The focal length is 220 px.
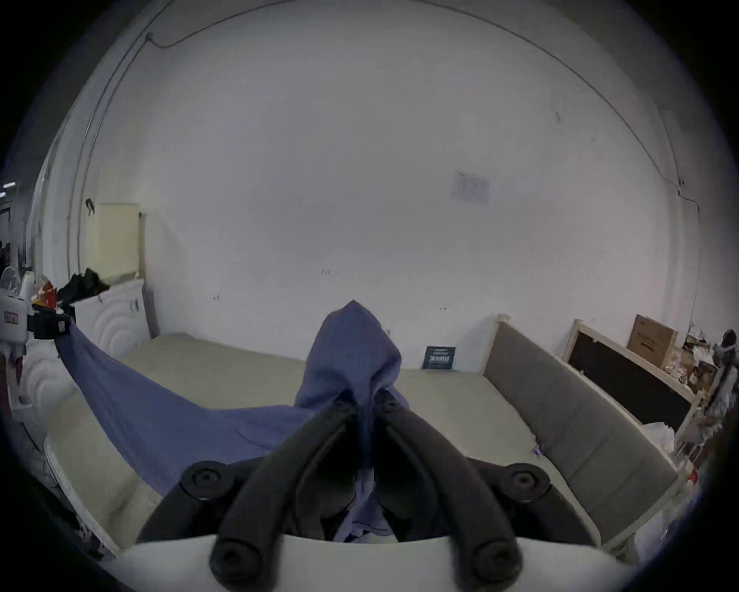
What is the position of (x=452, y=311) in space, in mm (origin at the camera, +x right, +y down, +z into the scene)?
(430, 78, 1090)

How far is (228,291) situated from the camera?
3.359ft

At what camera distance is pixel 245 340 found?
42.98 inches

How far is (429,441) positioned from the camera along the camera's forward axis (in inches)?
2.57

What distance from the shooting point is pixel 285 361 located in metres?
1.054

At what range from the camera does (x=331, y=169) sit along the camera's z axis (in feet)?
2.950

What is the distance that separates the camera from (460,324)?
111.0cm

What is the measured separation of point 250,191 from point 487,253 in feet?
4.083

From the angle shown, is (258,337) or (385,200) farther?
(258,337)

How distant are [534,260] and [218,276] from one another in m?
1.792

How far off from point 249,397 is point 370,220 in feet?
3.025

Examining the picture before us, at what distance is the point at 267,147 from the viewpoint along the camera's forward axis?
0.847 m

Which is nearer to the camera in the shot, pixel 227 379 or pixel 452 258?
pixel 227 379

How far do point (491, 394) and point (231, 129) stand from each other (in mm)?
1899

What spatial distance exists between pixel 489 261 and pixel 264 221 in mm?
1155

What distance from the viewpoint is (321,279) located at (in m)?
1.027

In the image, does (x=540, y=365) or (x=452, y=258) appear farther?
(x=452, y=258)

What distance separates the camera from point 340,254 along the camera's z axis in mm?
1002

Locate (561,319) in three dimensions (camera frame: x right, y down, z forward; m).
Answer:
(1.343, 0.161, 1.142)

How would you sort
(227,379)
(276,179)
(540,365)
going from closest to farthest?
1. (540,365)
2. (227,379)
3. (276,179)

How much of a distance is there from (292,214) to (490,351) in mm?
1238

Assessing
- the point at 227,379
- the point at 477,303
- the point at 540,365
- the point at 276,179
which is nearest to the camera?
the point at 540,365

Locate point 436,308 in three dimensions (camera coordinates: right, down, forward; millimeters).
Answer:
(342, 59, 1083)
